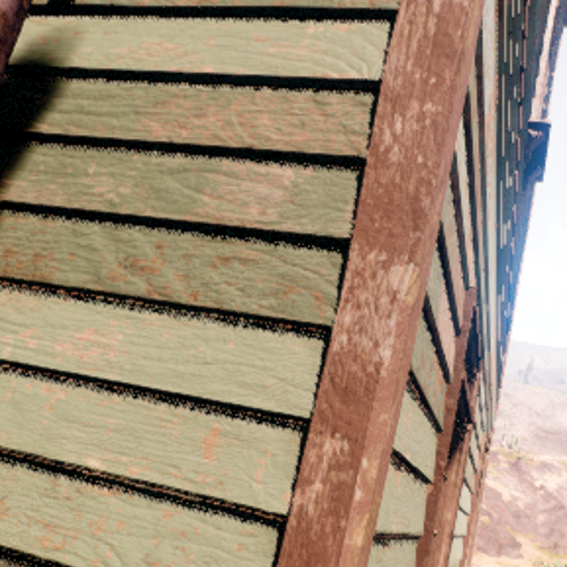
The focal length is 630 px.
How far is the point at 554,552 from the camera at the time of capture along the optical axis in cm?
2357

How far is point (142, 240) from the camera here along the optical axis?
66.2 inches

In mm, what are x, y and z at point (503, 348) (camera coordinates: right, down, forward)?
(2797, 842, 7643)

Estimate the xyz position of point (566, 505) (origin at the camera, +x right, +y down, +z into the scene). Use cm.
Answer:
(1405, 1103, 2867)

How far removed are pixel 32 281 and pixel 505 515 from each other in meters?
29.4

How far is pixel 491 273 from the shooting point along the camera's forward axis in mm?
3784

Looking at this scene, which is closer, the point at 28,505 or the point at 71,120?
the point at 28,505

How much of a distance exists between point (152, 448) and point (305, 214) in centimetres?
65

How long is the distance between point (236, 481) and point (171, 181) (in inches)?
31.6

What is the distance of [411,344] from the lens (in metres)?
1.44

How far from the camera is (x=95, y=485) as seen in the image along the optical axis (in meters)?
1.46

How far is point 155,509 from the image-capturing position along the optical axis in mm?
1392

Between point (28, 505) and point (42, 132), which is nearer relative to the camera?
point (28, 505)

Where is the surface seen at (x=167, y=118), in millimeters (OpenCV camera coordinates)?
(-296, -424, 1796)

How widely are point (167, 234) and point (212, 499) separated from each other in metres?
0.68

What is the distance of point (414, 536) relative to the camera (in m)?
2.20

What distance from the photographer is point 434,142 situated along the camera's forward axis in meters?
1.50

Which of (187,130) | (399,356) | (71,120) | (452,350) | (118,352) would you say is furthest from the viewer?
(452,350)

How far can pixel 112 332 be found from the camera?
1.60 metres

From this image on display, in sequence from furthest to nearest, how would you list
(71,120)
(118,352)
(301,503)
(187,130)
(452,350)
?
(452,350)
(71,120)
(187,130)
(118,352)
(301,503)

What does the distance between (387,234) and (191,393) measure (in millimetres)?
578

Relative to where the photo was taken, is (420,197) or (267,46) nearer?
(420,197)

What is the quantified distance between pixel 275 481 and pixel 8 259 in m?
0.97
